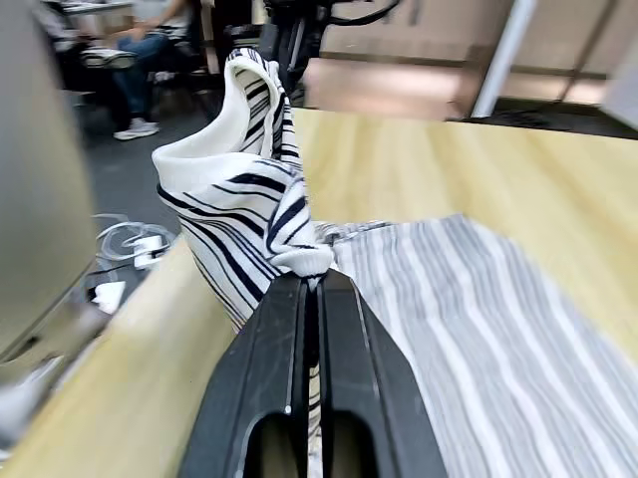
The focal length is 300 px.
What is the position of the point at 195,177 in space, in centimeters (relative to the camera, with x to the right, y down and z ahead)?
(-4.7, -3.0, 11.5)

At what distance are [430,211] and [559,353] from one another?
0.668 ft

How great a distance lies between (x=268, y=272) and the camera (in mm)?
111

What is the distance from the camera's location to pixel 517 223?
1.207ft

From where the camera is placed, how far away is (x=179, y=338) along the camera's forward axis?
23.8cm

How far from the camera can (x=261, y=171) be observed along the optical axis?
10.4 centimetres

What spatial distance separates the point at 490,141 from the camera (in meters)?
0.559

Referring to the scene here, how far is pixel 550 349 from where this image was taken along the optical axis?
23.9cm

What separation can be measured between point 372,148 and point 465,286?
328mm

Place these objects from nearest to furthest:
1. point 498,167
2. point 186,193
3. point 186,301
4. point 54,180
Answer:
point 186,193
point 54,180
point 186,301
point 498,167

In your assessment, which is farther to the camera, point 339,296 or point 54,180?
point 54,180

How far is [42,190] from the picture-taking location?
0.532 feet

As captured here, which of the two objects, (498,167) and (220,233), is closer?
(220,233)

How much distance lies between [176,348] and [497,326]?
259 millimetres

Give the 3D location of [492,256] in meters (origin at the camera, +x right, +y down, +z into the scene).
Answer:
(0.184, 0.000, 0.321)

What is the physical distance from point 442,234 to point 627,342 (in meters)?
0.181

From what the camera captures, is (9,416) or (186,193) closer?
(186,193)

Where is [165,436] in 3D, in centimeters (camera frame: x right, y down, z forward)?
(-9.3, 11.0, 18.5)

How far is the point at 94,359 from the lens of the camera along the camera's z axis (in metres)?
0.223

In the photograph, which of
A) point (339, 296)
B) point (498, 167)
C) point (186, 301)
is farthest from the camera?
point (498, 167)

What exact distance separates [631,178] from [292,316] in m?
0.647

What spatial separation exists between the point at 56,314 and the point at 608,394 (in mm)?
386

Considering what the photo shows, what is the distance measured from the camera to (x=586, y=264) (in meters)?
0.316
